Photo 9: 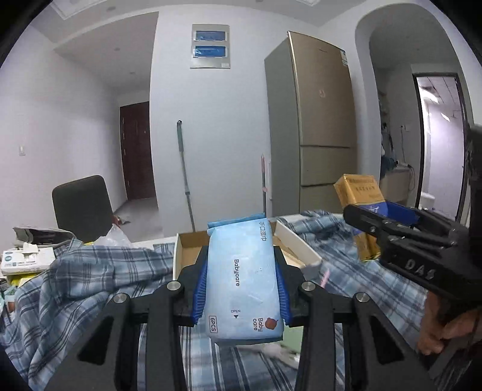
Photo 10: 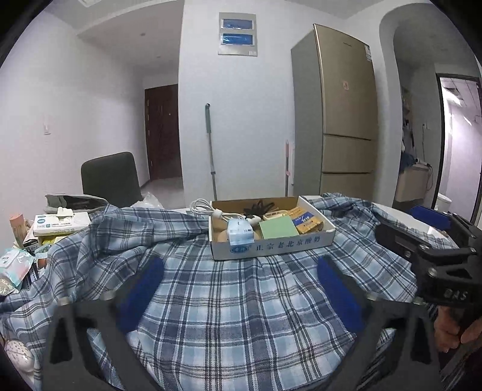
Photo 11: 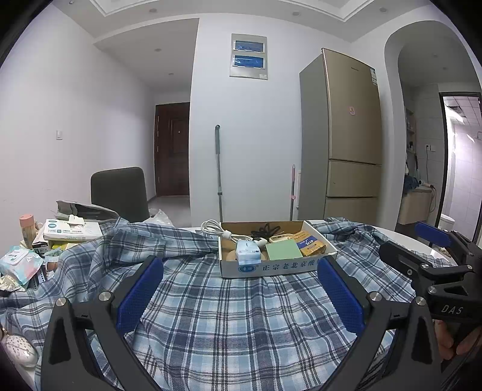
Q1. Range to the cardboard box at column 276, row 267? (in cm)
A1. 32.6 cm

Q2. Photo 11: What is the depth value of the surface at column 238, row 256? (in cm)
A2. 31.4 cm

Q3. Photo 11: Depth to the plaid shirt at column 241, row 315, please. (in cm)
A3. 23.5 cm

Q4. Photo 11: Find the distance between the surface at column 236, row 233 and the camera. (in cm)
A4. 49.3 cm

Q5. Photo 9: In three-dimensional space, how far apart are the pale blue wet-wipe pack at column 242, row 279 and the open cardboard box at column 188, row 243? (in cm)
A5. 33.5 cm

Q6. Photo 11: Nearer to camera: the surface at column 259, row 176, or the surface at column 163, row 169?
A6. the surface at column 259, row 176

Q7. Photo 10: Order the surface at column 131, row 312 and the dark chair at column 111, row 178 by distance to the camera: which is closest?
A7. the surface at column 131, row 312

